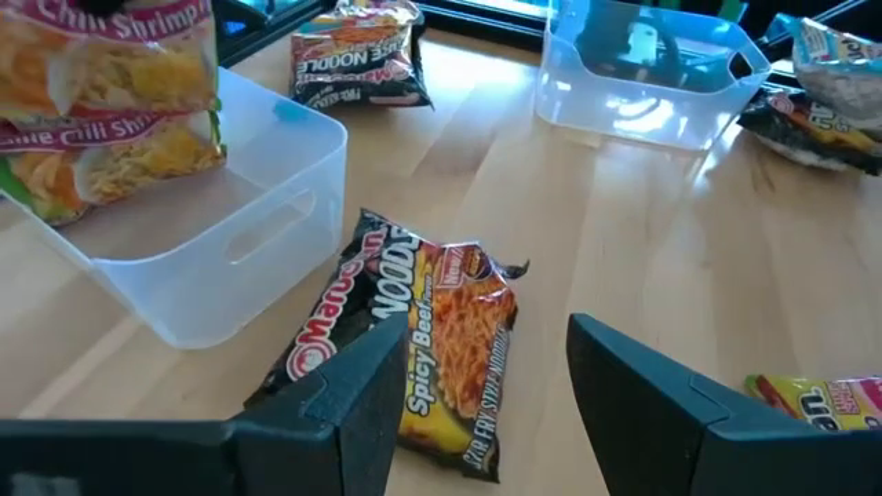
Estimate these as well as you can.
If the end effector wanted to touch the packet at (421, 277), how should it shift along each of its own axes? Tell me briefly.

Shift 2.3 cm left, 3.9 cm down and 12.4 cm forward.

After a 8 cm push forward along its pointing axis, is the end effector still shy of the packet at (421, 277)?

Yes.

